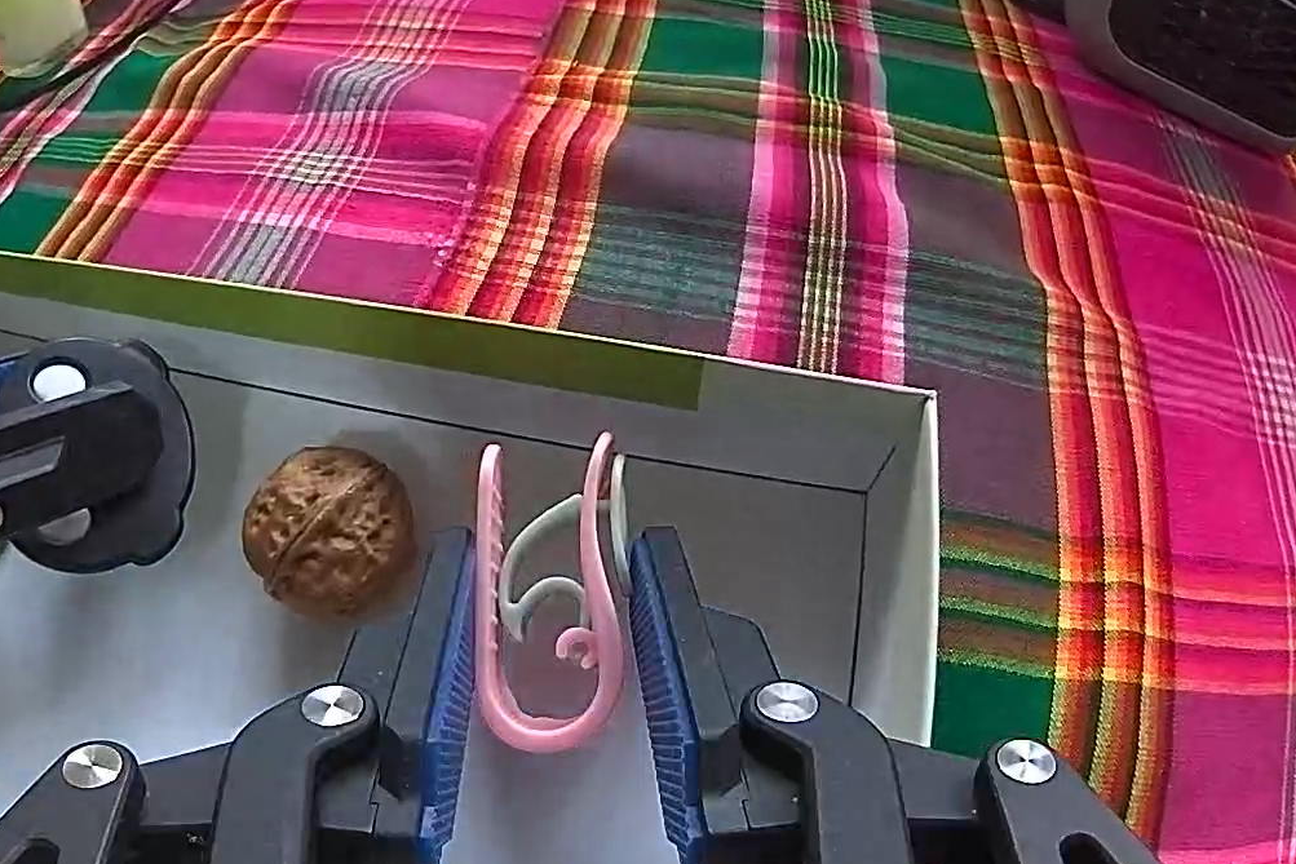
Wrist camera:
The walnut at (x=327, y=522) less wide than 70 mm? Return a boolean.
true
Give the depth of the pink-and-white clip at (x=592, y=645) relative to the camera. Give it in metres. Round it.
0.11 m.
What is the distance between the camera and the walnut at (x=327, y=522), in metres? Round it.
Around 0.12 m.
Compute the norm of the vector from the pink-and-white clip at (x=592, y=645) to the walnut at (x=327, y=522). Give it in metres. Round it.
About 0.05 m, straight-line.
